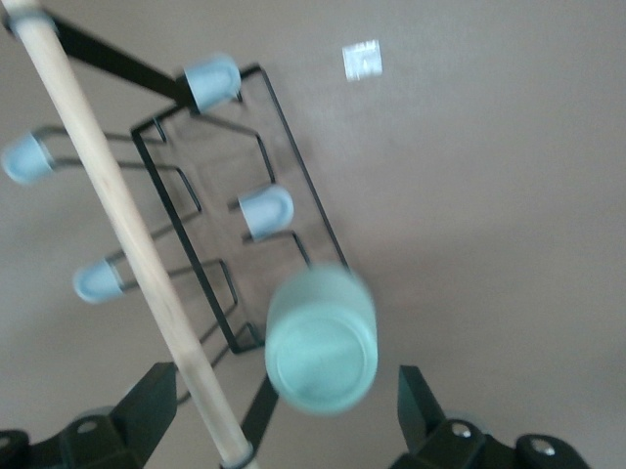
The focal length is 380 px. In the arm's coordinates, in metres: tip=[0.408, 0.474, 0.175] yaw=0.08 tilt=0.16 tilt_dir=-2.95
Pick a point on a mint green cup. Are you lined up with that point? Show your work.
Mint green cup: at (320, 336)
Going straight down, the gripper lands at: (303, 344)
Gap right in the image ≈ 0.008 m
Gap up in the image ≈ 0.004 m
Image right, in the arm's axes = (cos(yaw), sin(yaw)) = (cos(0.08), sin(0.08)) = (0.997, 0.080)
Image up, in the arm's axes = (-sin(yaw), cos(yaw)) = (-0.080, 0.997)
Move = gap right × image right + gap up × image up = 0.008 × (0.997, 0.080) + 0.004 × (-0.080, 0.997) = (0.008, 0.005) m
New position = tip + move = (0.408, 0.474) + (0.008, 0.005) = (0.416, 0.479) m
Length of the move = √(0.008² + 0.005²) = 0.009 m
Lined up (within 0.02 m)? 0.009 < 0.02, so yes
